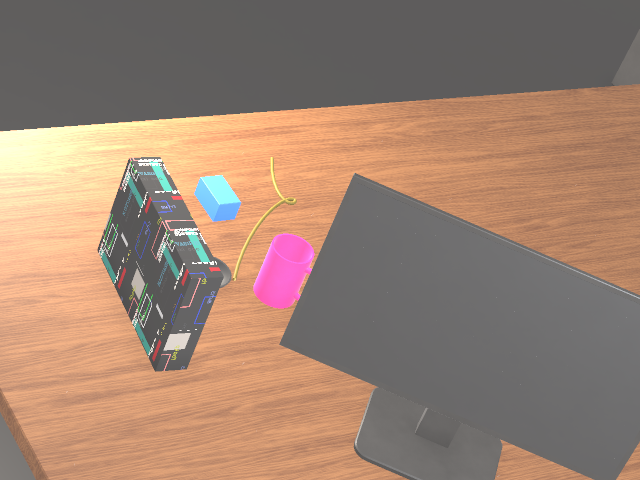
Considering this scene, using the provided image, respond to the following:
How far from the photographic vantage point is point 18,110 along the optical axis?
4.54 meters

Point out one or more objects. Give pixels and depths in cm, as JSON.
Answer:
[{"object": "block", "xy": [217, 198], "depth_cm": 319.9}, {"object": "mug", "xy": [283, 271], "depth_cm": 305.3}]

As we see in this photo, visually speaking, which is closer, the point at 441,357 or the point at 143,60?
the point at 441,357

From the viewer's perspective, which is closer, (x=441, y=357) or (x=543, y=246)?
(x=441, y=357)

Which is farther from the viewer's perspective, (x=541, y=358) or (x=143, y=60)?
(x=143, y=60)

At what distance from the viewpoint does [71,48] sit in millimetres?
4803

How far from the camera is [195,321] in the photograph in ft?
9.36

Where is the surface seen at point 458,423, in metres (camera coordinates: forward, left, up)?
(2.935, -0.209, -0.277)

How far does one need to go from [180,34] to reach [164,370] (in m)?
2.23

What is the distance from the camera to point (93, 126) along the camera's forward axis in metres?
3.30

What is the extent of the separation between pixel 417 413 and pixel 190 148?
66.1 cm

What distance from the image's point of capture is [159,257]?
9.411 feet

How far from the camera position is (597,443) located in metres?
2.88

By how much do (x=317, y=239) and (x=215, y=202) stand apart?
0.19 m

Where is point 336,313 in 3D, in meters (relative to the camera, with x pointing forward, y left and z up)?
(2.859, -0.024, -0.108)

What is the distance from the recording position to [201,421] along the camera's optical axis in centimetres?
284.9

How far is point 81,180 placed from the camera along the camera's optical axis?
3181 millimetres

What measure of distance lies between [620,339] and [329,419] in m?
0.47
